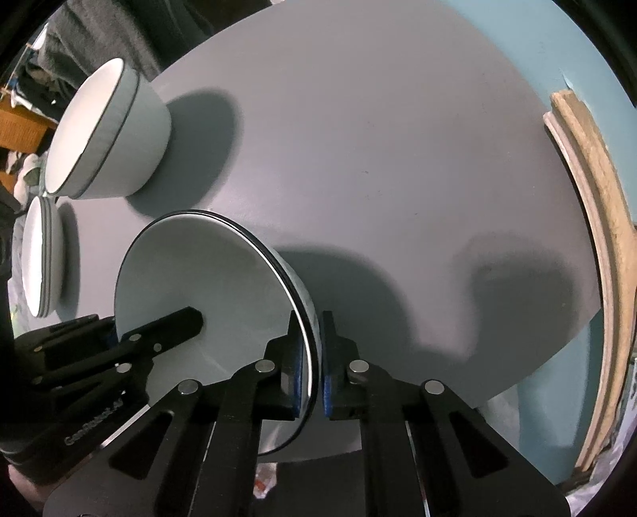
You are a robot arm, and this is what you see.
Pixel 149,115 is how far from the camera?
The depth is 138 millimetres.
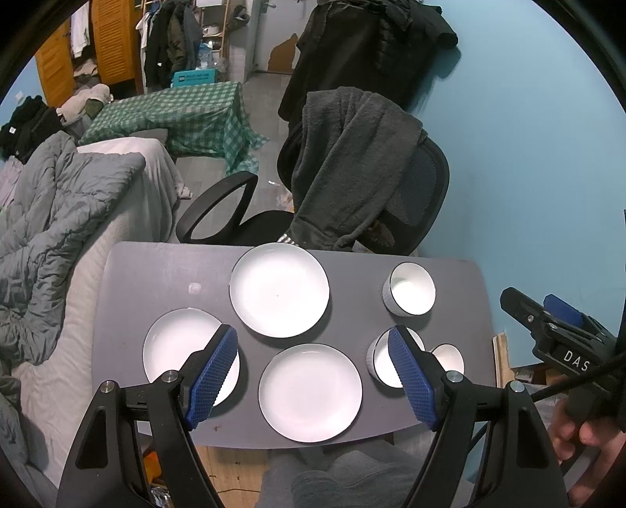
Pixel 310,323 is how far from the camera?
The depth is 390 millimetres.
